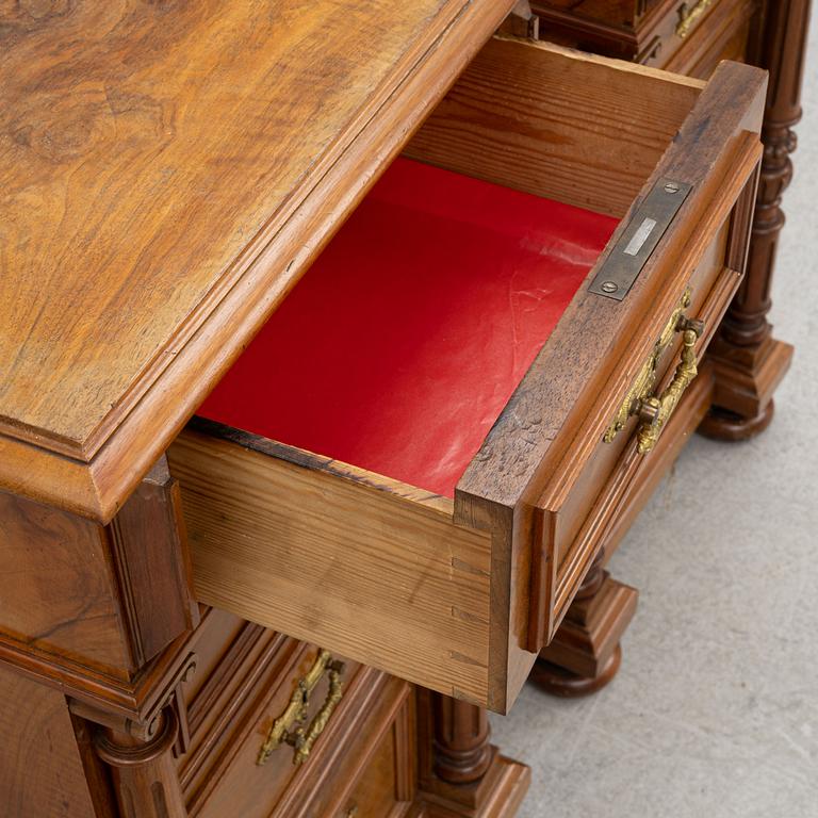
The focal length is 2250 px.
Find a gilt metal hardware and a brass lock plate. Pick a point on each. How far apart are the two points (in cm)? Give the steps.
Gilt metal hardware: pixel (648, 381), depth ≈ 124.8 cm
Brass lock plate: pixel (640, 239), depth ≈ 119.3 cm
Offset across the image ≈ 7.6 cm
Depth offset = 124.8 - 119.3 = 5.5 cm
Total distance = sqrt(offset across the image^2 + depth offset^2) = sqrt(7.6^2 + 5.5^2) = 9.4 cm
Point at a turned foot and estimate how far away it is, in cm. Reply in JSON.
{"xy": [587, 637], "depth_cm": 184.5}
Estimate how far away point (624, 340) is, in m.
1.174
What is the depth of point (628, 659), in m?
1.931
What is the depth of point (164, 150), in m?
1.173
